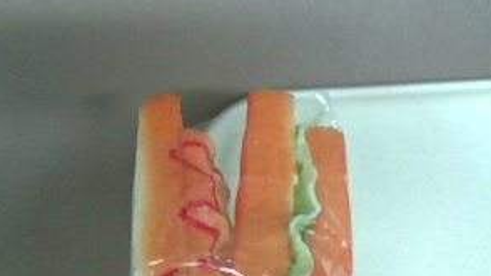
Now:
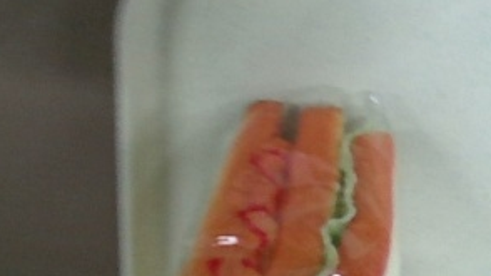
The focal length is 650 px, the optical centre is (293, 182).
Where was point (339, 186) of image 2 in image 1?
moved
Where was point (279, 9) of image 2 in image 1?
hidden
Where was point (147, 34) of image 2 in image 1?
hidden
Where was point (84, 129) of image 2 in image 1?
hidden
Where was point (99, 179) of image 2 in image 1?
out of view
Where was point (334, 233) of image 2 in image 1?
moved
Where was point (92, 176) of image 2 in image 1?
out of view
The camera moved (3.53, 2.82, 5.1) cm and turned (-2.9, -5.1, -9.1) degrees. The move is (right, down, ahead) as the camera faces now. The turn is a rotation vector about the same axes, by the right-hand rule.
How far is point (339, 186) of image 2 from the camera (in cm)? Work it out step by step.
In image 1: it moved, so can't triangulate
Depth ≈ 15.8 cm
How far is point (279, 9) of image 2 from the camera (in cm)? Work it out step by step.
In image 1: hidden, so can't triangulate
Depth ≈ 18.7 cm
